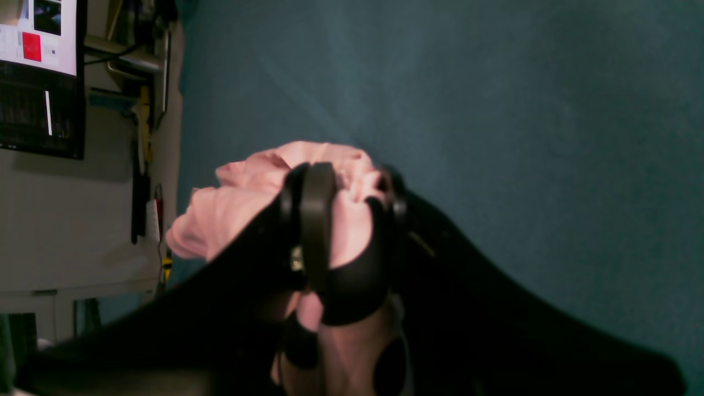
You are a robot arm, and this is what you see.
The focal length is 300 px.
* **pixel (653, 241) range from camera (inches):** 3.1
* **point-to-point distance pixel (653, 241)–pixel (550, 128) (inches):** 1.6
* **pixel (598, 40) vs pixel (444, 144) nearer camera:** pixel (598, 40)
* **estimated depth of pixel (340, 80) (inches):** 7.4
